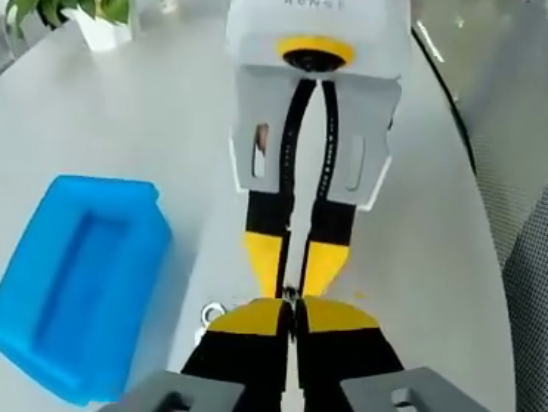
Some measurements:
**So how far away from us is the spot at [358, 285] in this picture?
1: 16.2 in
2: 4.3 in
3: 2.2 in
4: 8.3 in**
4

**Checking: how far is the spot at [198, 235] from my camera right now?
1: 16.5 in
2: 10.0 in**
2

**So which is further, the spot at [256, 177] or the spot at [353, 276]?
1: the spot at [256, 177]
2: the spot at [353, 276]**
2

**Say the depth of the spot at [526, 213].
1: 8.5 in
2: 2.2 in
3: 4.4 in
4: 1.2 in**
1

